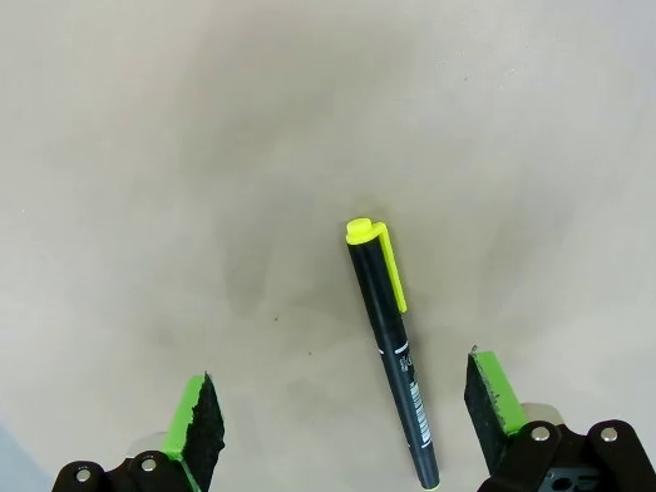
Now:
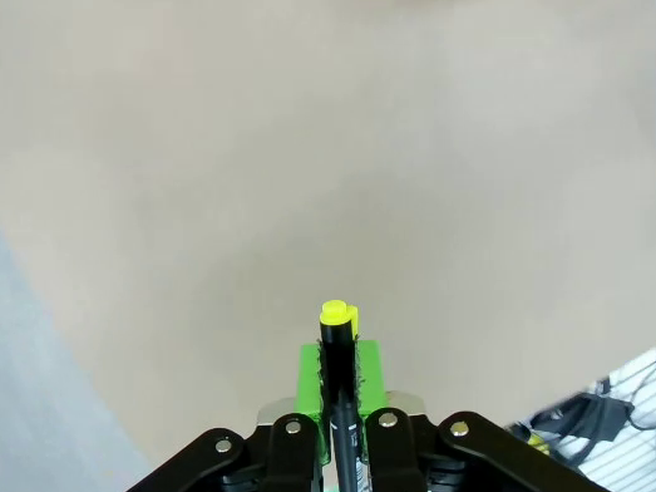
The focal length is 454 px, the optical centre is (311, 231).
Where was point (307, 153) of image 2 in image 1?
[421, 177]
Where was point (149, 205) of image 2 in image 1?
[105, 262]
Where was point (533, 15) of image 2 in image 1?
out of view
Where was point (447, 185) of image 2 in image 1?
[647, 241]
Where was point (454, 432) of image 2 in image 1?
on the gripper
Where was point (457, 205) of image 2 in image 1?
[652, 273]
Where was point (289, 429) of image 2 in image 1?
on the gripper
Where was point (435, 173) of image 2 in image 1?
[635, 222]
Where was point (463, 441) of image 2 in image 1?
on the gripper
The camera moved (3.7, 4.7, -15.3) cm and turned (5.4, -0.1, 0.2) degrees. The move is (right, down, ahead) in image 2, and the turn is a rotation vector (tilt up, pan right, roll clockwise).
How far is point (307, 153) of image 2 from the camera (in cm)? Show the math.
Match in image 1: (421, 177)
Lens distortion: small
Without the rotation = (421, 177) rotated by (-5.4, 0.1, -0.2) degrees = (421, 220)
Shift in x = 421 - 307 = 114 px
Pixels from centre = 421 - 311 = 110 px
Depth = (focal length * move right - pixels from centre * move ahead) / shift = (454 * 3.7 - 110 * (-15.3)) / 114 = (1679.8 - (-1683)) / 114 = 3362.8 / 114 = 29.5 cm
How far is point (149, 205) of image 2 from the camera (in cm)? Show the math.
Match in image 1: (105, 262)
Lens distortion: too large to triangulate
Depth ≈ 31.7 cm
